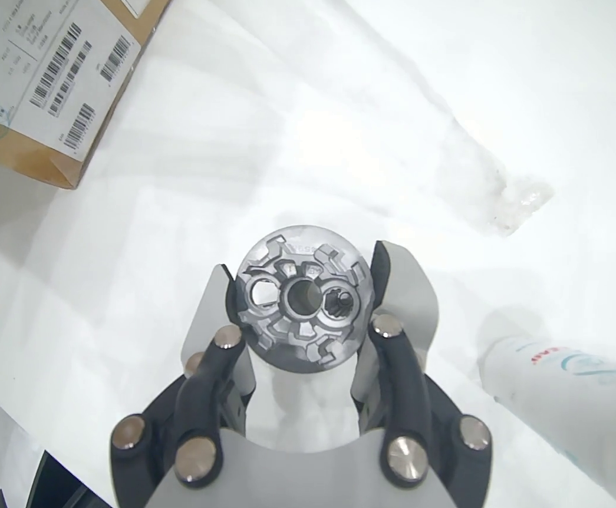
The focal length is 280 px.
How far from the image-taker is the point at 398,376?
0.07 meters

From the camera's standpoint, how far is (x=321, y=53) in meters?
0.19

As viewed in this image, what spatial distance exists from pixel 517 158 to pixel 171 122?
0.23 m

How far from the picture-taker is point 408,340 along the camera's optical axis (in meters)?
0.08

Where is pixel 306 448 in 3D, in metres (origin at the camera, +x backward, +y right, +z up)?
(-0.171, -0.002, -0.120)

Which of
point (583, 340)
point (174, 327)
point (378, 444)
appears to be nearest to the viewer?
point (378, 444)

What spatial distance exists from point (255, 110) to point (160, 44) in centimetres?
10.7

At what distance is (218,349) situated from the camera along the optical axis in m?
0.08

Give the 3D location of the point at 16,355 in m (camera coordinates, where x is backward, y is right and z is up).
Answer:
(-0.221, -0.237, -0.082)

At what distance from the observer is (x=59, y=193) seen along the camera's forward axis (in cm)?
22.7

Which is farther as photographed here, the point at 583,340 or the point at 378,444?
the point at 583,340

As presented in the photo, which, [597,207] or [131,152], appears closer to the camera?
[597,207]

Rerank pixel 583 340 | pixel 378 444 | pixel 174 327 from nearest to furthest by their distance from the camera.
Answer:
pixel 378 444 → pixel 583 340 → pixel 174 327

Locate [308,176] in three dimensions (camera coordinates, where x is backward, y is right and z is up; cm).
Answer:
(-18.6, -0.1, 4.8)

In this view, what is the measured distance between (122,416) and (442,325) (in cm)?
22.2

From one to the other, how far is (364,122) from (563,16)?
0.482 ft

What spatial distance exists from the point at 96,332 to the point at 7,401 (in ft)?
0.36

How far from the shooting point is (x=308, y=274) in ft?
0.36

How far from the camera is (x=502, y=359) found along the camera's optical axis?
0.449 ft

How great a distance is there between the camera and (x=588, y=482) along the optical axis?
137 millimetres

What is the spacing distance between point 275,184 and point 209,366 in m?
0.14

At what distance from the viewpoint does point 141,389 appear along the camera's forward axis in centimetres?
19.6
